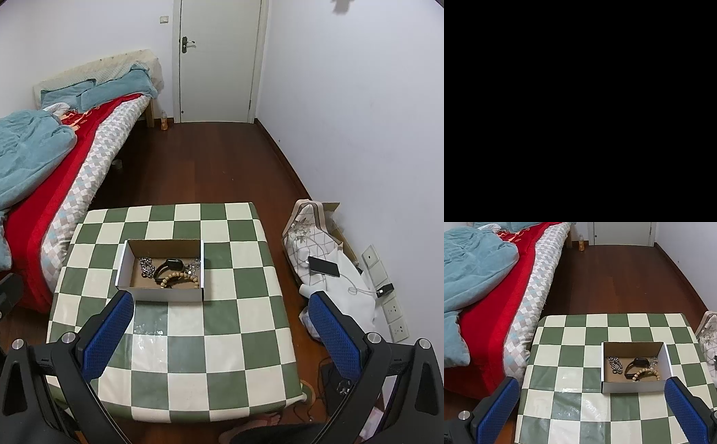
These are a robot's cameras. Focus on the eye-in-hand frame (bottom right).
Question: how far away is pixel (714, 314) from the camera in this shot
Measure in centimetres.
Answer: 76.3 cm.

Question: Is pixel (497, 287) nearer the camera than the blue blanket seen at (454, 292), or is it the reverse?
Answer: The blue blanket seen at (454, 292).

Question: how far is pixel (638, 233) from the blue blanket seen at (454, 292) in real life
Measure in centimetres.
Answer: 230.8 cm.

Question: Which is closer: pixel (701, 392), pixel (638, 233)?
Answer: Pixel (701, 392).

Question: I'm trying to figure out if pixel (625, 415) or pixel (527, 232) is closer to the camera. Which?
Answer: Pixel (625, 415).

Question: For this image, determine the depth of pixel (613, 238). Measure in centimetres.
Answer: 214.7 cm.

